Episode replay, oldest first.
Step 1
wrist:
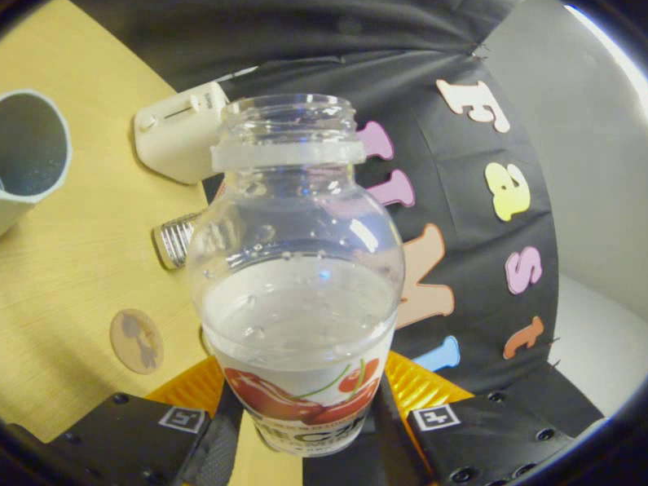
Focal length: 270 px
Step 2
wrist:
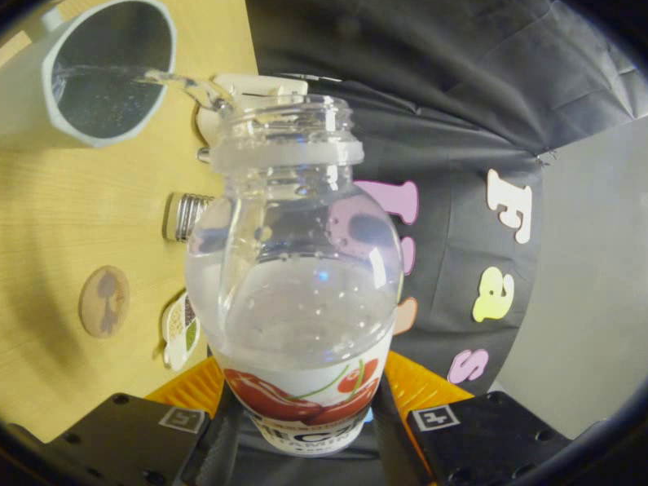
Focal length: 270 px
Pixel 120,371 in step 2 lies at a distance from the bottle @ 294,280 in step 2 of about 33 cm.
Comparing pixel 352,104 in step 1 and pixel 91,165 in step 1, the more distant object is pixel 352,104 in step 1.
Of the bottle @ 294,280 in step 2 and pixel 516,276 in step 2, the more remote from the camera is pixel 516,276 in step 2.
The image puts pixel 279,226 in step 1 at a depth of 7 cm.
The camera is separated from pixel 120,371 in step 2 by 22 cm.
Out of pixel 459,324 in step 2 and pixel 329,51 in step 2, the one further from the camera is pixel 459,324 in step 2.
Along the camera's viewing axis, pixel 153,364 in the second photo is 31 cm out.
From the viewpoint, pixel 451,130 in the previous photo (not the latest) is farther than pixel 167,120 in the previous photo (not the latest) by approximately 57 cm.
